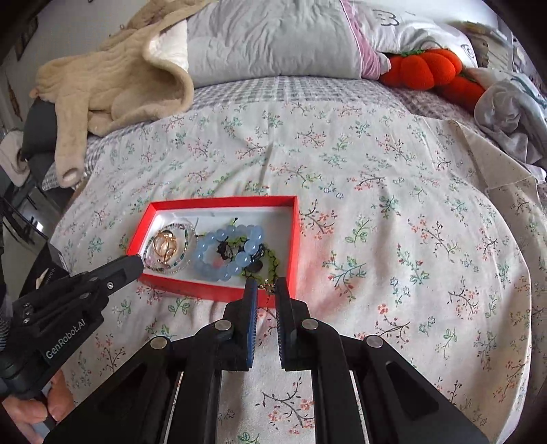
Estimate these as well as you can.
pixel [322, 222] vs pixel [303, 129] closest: pixel [322, 222]
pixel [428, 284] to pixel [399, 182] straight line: 0.15 meters
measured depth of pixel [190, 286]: 0.17 meters
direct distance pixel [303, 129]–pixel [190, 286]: 0.33 meters
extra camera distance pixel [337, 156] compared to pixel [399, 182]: 0.07 meters
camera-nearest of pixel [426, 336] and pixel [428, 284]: pixel [426, 336]
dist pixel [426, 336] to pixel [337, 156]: 0.30 meters
